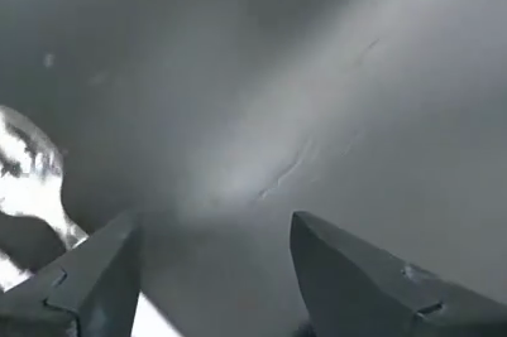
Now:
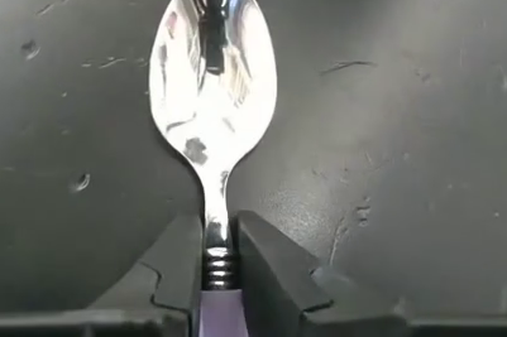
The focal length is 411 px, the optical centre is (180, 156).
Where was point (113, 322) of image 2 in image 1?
on the gripper
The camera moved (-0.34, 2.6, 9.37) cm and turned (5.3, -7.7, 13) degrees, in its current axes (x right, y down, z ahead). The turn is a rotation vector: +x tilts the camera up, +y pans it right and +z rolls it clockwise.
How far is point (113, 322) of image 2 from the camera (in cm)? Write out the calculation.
Same point in image 1: it moves with the camera, so can't triangulate
Depth ≈ 3.5 cm
